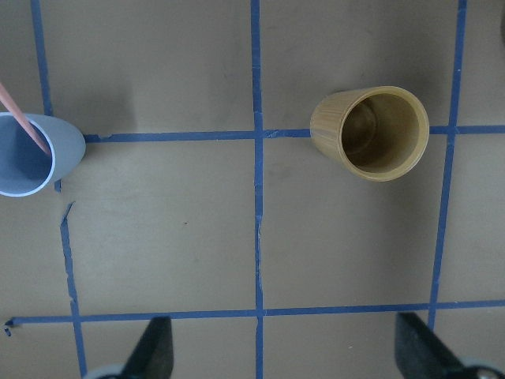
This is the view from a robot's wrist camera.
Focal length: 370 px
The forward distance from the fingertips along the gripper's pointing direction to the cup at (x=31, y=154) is 261 mm.
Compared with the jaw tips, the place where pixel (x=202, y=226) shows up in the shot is higher.
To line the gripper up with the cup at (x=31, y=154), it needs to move 263 mm left.
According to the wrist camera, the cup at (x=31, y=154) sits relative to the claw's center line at 69 mm up.
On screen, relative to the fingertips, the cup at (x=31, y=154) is higher.
